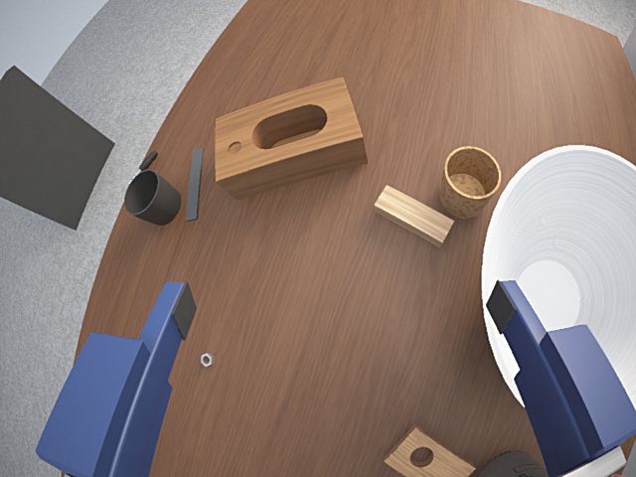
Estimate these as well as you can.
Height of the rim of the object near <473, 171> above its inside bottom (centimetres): 4.7 cm
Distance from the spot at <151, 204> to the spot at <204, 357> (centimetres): 18.0 cm
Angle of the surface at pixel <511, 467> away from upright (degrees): 0 deg
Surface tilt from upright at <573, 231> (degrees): 29 deg
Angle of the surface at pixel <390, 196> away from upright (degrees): 90 deg
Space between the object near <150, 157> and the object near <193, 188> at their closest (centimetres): 6.8 cm
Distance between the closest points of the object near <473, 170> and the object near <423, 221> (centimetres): 1.1 cm
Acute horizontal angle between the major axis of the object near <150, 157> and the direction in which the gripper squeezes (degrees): 45 deg
